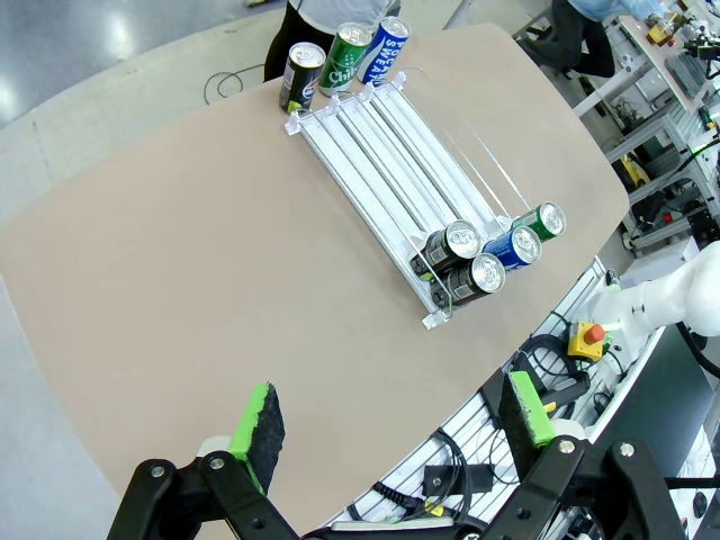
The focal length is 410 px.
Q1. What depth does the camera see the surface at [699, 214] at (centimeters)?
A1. 163.5

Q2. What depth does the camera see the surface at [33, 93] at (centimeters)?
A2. 126.4

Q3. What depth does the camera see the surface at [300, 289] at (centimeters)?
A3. 54.5

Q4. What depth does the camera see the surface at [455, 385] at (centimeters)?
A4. 58.2

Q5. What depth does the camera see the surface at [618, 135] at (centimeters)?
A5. 242.2

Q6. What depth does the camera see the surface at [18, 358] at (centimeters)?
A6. 101.3

